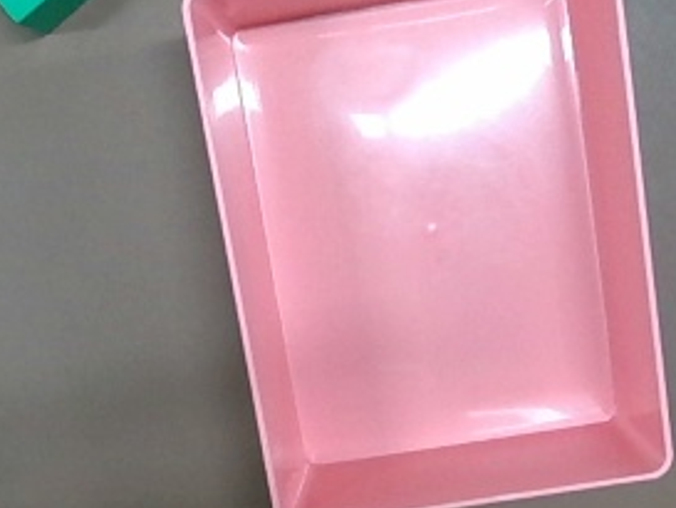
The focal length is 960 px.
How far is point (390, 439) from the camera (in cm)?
67.1
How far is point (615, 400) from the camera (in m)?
0.659
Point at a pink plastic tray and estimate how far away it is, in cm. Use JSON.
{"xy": [417, 112], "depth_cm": 62.8}
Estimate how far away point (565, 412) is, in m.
0.666
